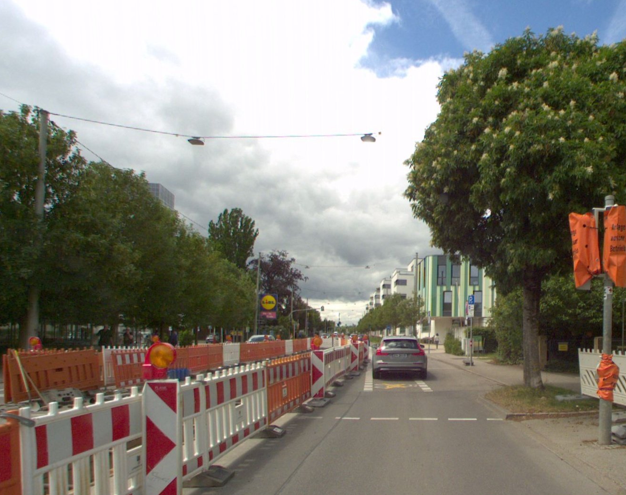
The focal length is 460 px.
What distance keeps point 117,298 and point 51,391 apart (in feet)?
39.3

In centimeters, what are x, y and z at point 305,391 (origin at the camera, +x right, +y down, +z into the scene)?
(-12, 298, 964)

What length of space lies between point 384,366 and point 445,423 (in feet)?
22.4

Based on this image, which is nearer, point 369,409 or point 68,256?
point 369,409

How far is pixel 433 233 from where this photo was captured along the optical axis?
11.4 metres

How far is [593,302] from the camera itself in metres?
14.8

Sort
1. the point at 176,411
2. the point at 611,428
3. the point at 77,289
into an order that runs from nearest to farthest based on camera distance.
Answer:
the point at 176,411, the point at 611,428, the point at 77,289

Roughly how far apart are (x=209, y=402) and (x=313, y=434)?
2.33 m

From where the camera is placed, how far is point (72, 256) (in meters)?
21.7

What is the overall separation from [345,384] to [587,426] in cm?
794

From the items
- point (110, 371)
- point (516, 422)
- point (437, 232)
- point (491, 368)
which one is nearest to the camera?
point (516, 422)

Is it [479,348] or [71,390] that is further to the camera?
[479,348]

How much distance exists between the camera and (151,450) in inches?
156

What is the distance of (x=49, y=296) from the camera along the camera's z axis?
21.7 m

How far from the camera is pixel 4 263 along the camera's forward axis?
19.5 m

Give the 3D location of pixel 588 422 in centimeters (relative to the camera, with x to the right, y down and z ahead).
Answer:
(444, 272, 635)

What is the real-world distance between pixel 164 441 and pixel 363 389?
29.6 ft

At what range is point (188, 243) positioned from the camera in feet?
115

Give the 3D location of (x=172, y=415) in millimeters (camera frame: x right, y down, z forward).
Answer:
(-1114, 1370, 3961)

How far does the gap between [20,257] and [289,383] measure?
49.3 ft

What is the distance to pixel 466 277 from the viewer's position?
54835 millimetres

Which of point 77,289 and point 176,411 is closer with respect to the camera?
point 176,411

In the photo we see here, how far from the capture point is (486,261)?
456 inches
